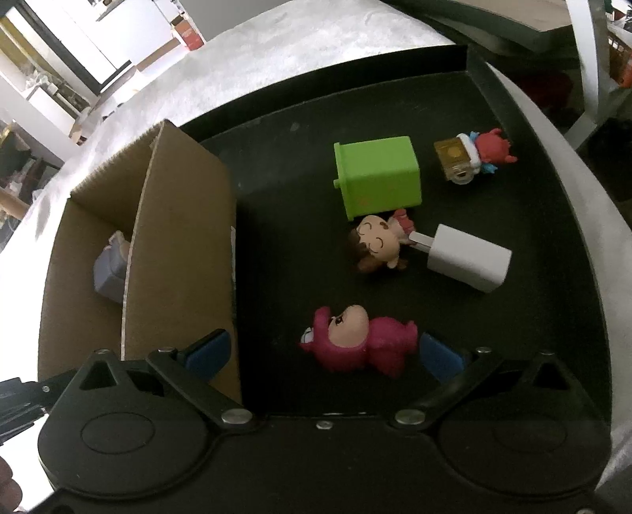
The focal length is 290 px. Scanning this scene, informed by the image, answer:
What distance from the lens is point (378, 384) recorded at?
6.14 inches

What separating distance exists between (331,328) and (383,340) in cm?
2.6

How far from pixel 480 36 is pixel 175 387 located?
0.443 metres

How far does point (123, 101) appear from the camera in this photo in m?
1.507

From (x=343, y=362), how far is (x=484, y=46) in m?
0.386

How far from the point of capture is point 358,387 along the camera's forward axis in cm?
15.9

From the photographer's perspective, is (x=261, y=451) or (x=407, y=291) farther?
(x=407, y=291)

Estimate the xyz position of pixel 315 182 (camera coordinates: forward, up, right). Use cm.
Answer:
(20.9, 5.9, -0.7)

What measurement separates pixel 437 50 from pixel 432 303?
0.212m

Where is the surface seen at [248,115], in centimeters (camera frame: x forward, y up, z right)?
(25.0, 14.1, -7.3)

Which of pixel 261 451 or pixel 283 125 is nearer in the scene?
pixel 261 451

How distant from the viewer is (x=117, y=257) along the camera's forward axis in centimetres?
18.3

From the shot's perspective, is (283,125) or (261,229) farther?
(283,125)

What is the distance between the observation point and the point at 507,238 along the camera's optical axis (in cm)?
15.7

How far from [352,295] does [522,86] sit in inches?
16.48

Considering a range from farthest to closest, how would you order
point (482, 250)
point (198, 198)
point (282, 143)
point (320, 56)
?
point (320, 56), point (282, 143), point (198, 198), point (482, 250)

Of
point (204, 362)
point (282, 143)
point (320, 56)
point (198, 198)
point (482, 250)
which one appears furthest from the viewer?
point (320, 56)

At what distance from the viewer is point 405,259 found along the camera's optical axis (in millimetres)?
169

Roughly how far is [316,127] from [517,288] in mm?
192

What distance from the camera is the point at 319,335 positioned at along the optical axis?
0.142m

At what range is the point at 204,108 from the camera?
317 mm

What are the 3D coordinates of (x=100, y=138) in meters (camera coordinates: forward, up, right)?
(0.428, 0.253, -0.453)

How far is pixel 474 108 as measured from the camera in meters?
0.193
